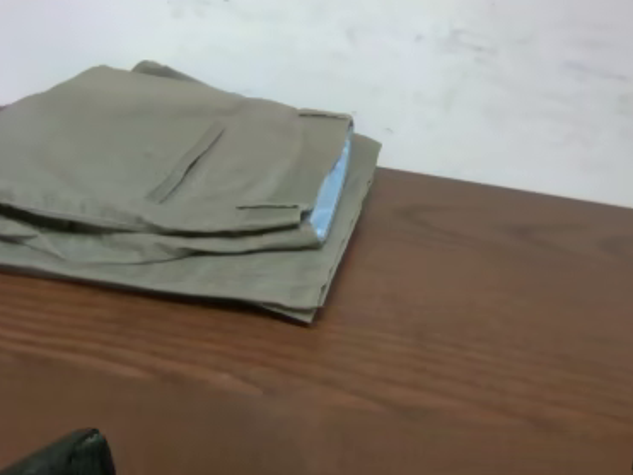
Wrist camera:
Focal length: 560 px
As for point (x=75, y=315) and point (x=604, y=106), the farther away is point (x=604, y=106).
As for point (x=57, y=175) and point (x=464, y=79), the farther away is point (x=464, y=79).
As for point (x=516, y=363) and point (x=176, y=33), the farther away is point (x=176, y=33).
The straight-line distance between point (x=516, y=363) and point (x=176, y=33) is 43.5 centimetres.
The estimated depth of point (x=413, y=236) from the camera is 48.9 centimetres.
